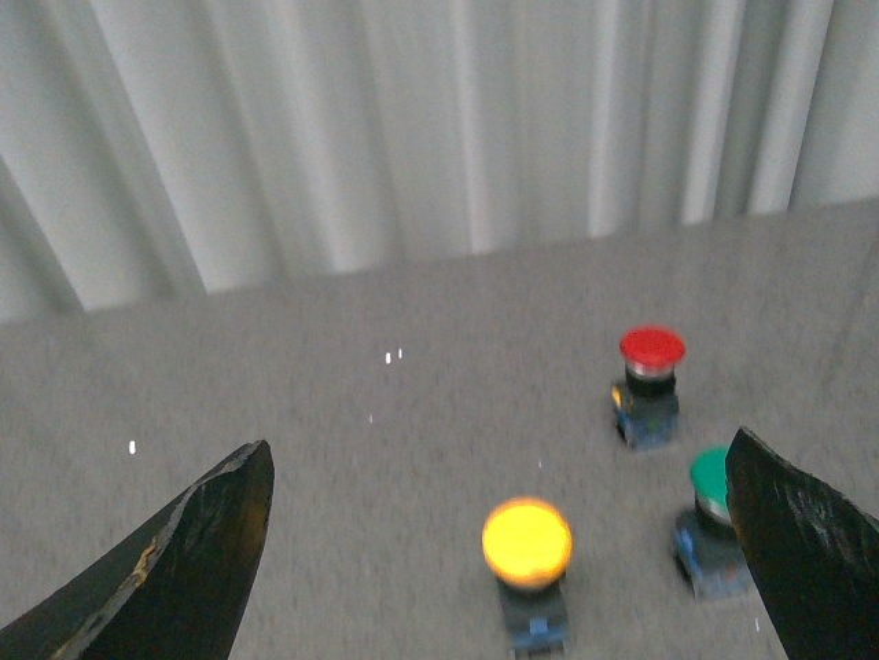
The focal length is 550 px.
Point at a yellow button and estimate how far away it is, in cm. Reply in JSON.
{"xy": [526, 535], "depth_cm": 23.5}
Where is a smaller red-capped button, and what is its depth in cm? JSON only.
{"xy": [651, 347], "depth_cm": 32.7}
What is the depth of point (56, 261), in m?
0.634
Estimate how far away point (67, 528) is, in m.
0.366
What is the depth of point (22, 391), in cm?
51.3
